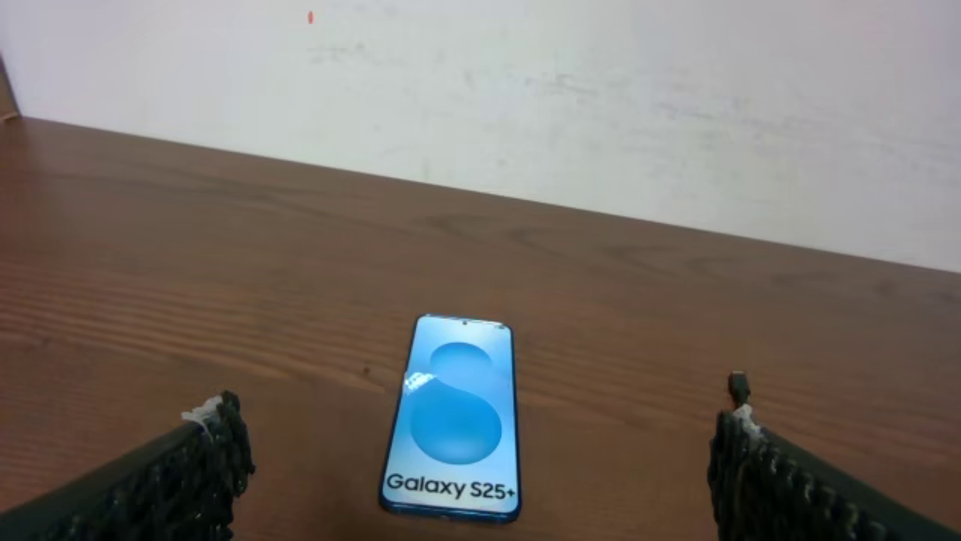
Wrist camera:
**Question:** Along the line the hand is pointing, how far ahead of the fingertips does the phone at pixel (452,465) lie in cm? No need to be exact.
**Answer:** 12 centimetres.

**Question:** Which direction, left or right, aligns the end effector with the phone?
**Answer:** Left.

